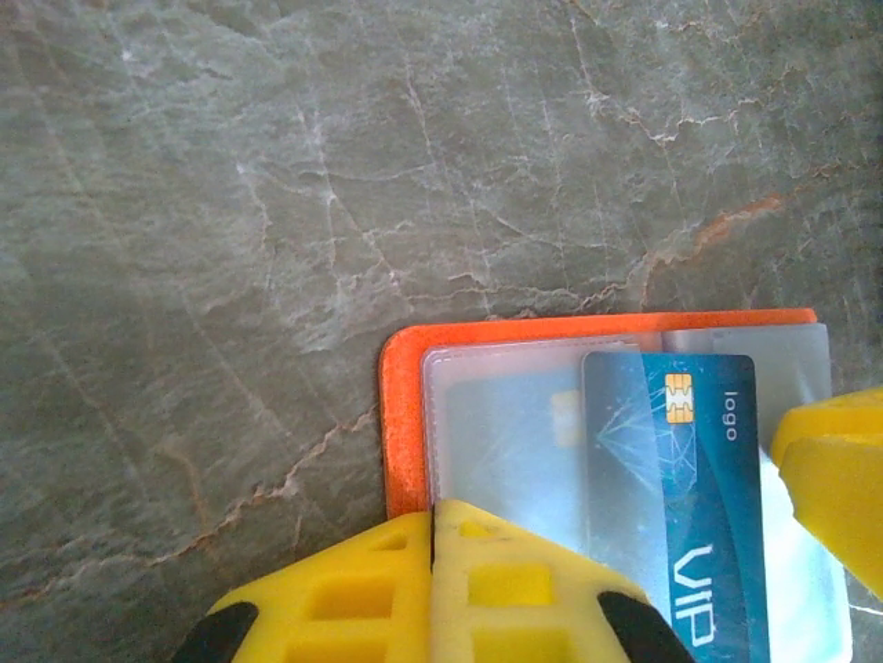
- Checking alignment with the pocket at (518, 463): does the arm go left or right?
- Right
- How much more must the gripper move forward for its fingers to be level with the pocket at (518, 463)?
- 15mm
